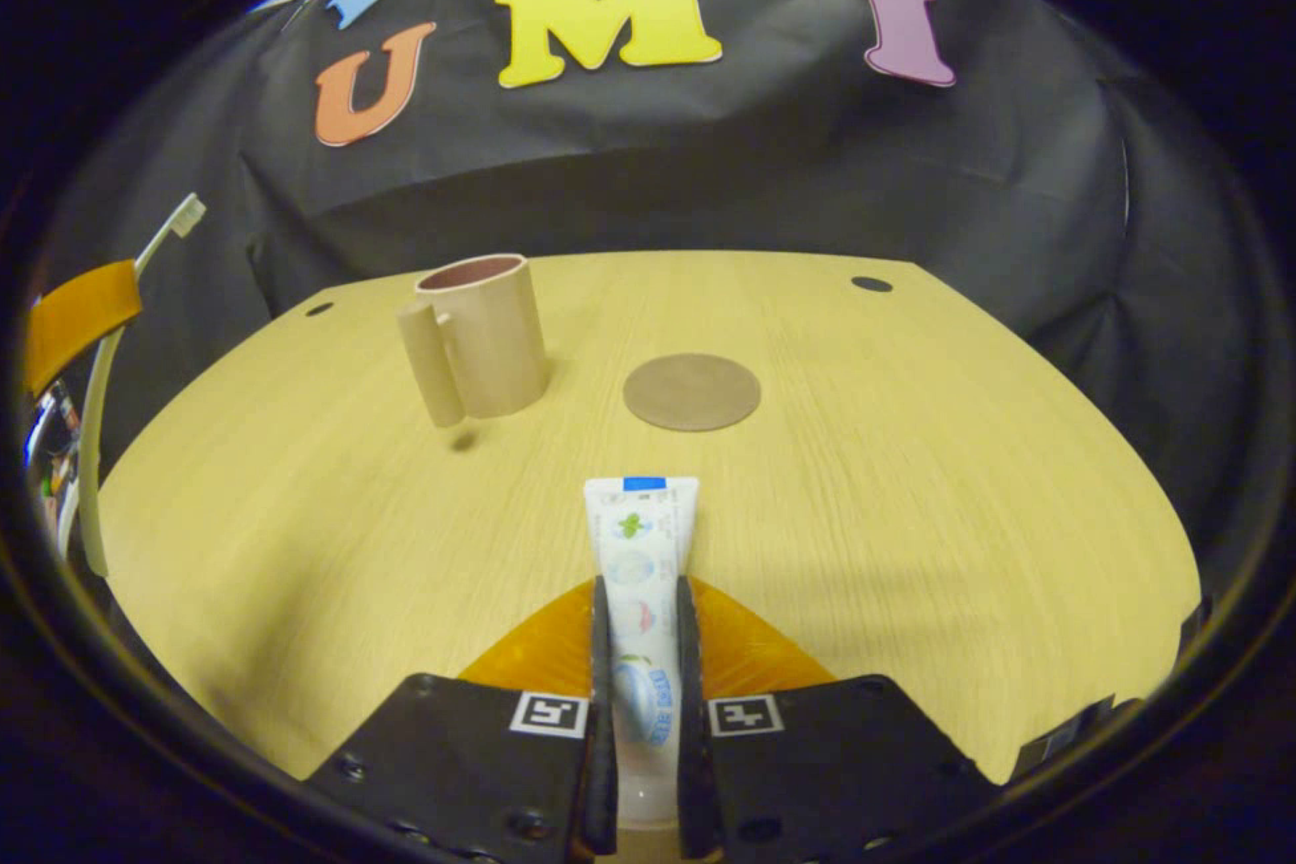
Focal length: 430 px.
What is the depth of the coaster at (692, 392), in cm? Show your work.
True size ≈ 9.0 cm
Opposite edges: (623, 392), (761, 392)
Apparent size = 761 − 623 = 138 px
Distance = focal length × true size / apparent size = 430 × 9.0 / 138 = 28.0 cm
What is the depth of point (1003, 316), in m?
0.500
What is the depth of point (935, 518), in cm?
17.3
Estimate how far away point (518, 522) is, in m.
0.192
